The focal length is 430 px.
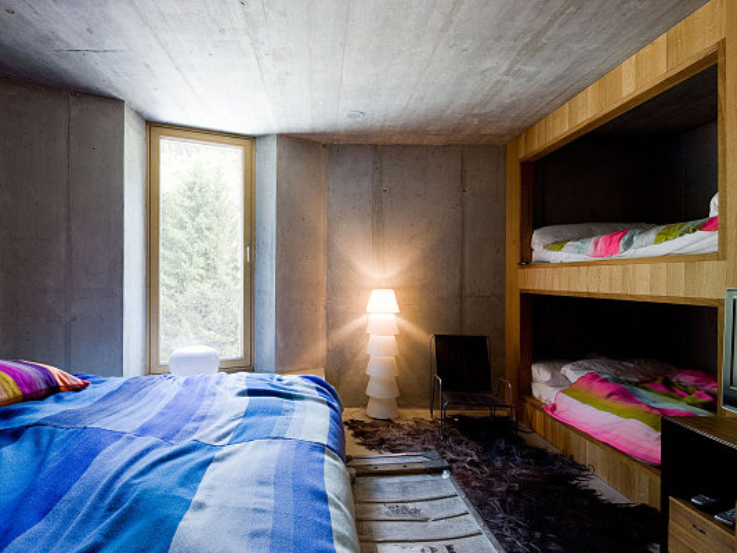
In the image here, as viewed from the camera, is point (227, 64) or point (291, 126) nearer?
point (227, 64)

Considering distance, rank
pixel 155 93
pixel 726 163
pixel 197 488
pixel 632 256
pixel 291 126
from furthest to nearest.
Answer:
pixel 291 126, pixel 155 93, pixel 632 256, pixel 726 163, pixel 197 488

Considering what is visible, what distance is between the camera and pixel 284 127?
12.6 feet

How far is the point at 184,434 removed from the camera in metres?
1.57

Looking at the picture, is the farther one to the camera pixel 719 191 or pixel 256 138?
pixel 256 138

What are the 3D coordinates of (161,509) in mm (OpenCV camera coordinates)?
(-517, 580, 1065)

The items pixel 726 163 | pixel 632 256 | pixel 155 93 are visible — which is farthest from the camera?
pixel 155 93

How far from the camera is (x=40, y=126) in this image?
2.99m

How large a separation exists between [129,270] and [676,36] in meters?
3.81

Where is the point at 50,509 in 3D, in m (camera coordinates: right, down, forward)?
(-0.81, 0.59, 1.09)

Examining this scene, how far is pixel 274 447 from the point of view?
4.86ft

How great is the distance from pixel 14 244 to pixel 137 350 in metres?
1.15

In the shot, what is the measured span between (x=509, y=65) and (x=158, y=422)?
276 cm

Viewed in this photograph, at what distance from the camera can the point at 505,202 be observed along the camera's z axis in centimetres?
437

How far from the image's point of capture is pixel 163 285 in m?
3.72

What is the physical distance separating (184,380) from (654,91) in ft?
10.1

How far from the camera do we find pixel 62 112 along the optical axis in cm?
306

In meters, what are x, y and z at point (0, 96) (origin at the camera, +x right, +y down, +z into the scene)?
(-2.47, -1.21, 2.86)

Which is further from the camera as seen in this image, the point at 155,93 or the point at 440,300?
the point at 440,300

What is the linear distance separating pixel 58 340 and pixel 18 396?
4.50ft

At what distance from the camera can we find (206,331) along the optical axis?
3901mm

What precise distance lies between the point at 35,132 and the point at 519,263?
399cm

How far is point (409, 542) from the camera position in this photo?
2.00 m
